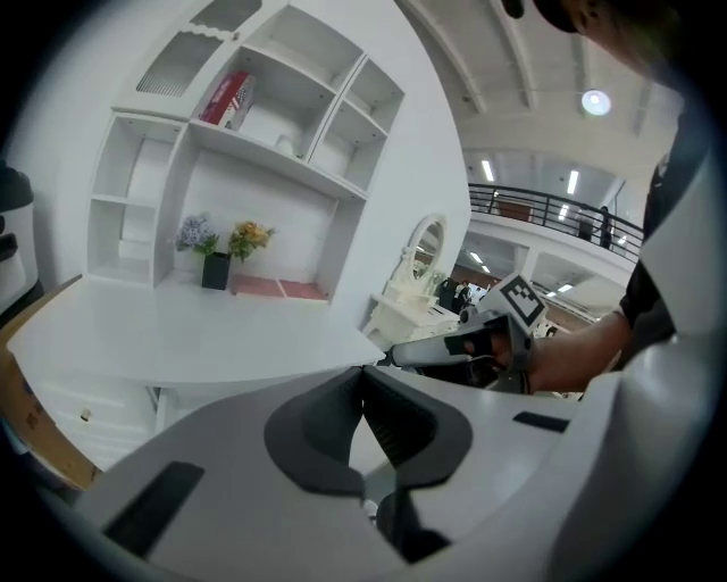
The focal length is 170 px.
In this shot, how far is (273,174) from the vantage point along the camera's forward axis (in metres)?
0.637

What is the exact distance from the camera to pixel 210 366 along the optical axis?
25.7cm

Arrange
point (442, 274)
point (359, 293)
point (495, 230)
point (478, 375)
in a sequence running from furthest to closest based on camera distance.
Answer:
point (495, 230), point (442, 274), point (359, 293), point (478, 375)

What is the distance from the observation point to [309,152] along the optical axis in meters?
0.492

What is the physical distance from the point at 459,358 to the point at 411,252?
4.382 ft

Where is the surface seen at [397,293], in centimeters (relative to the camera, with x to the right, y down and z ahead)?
(28.0, 4.8, 133.0)

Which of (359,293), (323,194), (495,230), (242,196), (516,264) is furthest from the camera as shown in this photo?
(516,264)

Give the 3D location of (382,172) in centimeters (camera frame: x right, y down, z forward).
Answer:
(12.9, -71.6, 94.0)

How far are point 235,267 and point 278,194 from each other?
1.282 feet

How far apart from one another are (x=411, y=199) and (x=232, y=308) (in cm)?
131.7

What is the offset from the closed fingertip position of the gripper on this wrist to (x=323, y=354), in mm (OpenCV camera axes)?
(-114, 131, 341)

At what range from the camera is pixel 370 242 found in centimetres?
111.4

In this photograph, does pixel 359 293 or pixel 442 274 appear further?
pixel 442 274

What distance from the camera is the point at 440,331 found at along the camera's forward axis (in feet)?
4.485

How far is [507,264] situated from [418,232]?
192.89 inches

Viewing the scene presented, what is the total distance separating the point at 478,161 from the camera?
3.695 meters

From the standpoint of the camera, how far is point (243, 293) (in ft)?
1.863

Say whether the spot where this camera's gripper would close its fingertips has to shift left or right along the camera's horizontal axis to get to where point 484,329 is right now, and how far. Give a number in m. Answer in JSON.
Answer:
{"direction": "right", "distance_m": 0.114}

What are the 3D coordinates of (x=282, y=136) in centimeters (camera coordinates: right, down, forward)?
(-28.1, -53.6, 45.8)

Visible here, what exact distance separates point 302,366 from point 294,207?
715mm

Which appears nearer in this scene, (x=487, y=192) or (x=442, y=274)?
(x=442, y=274)

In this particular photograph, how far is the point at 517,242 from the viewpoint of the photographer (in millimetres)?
2836

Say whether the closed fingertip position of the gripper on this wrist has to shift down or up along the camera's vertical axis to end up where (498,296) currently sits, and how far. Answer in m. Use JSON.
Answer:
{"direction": "up", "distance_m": 0.045}

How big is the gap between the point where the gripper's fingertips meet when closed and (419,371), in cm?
7.9

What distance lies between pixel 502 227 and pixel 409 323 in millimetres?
3795

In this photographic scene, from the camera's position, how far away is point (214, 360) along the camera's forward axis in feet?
0.897
